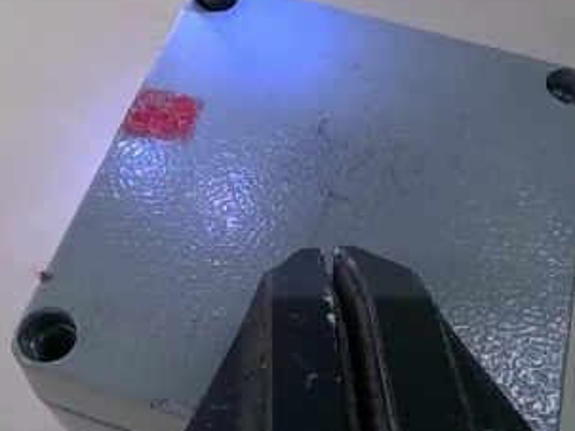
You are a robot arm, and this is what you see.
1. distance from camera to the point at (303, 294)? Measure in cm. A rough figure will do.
9 cm
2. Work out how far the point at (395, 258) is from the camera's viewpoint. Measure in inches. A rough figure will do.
4 in
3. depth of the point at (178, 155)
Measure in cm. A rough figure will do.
11 cm
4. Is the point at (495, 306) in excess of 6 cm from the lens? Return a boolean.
True
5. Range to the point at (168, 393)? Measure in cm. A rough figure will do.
9 cm
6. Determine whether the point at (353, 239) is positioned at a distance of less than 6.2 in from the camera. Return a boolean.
True
